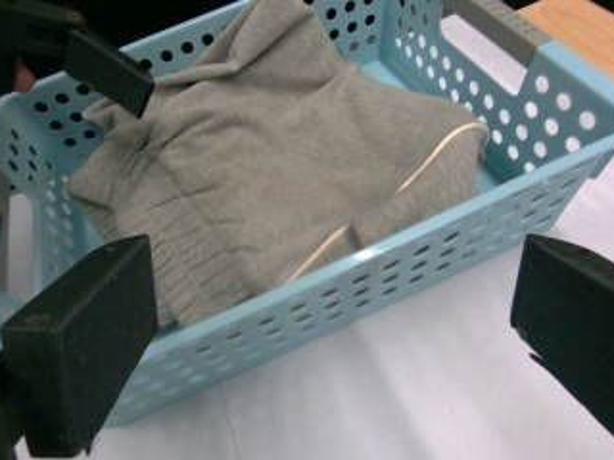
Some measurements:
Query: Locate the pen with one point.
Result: I can't find the pen in this picture.
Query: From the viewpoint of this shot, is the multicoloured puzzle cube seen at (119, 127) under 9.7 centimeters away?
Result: I don't see a multicoloured puzzle cube.
Query: Please estimate how far the point at (534, 73) lies from the blue perforated basket seen at (561, 125). (Unit: centimeters) Tell me briefly.
Result: Straight line: 2.9 centimeters.
